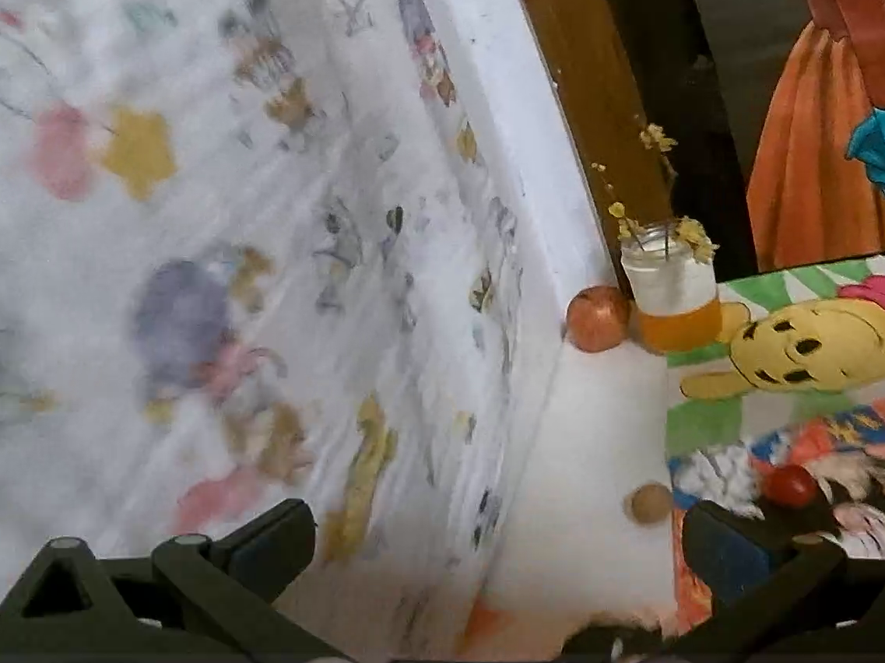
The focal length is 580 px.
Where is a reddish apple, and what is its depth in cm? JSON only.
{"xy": [596, 318], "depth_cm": 54.3}
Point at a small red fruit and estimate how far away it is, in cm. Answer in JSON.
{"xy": [789, 485], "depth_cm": 31.6}
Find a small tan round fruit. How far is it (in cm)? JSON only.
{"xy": [651, 503], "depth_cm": 35.0}
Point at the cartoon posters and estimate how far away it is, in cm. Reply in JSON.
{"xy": [875, 355], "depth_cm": 40.1}
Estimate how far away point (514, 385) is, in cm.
38.9
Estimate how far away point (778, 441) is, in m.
0.364
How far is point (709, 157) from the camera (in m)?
0.705
